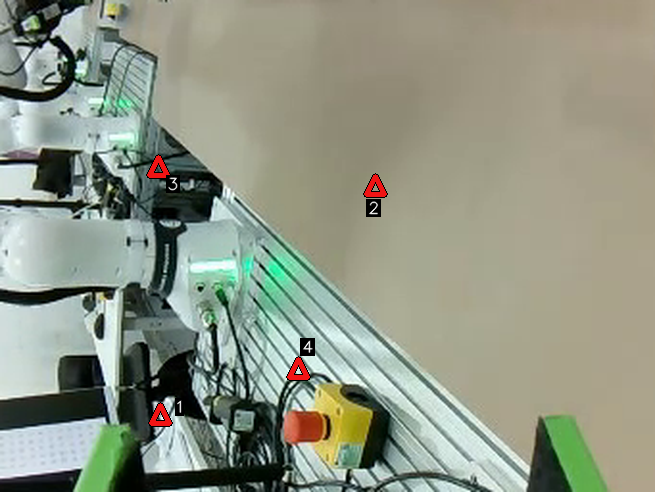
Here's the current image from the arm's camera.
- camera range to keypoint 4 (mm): 961
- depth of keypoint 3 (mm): 2220
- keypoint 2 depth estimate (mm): 514
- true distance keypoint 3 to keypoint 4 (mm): 1426
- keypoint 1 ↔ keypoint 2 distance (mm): 1177
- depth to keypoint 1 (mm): 1528
